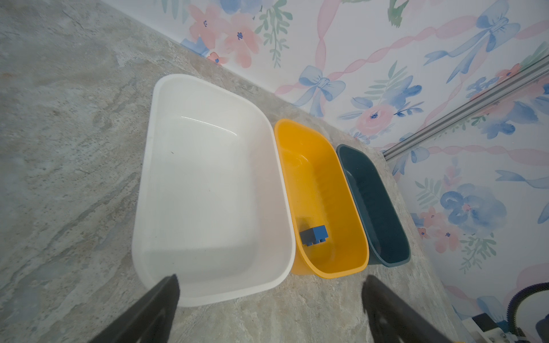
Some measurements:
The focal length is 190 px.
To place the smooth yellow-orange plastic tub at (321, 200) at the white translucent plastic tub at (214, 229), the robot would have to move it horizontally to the left in the image.
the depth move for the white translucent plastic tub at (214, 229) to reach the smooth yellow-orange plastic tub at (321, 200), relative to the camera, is farther
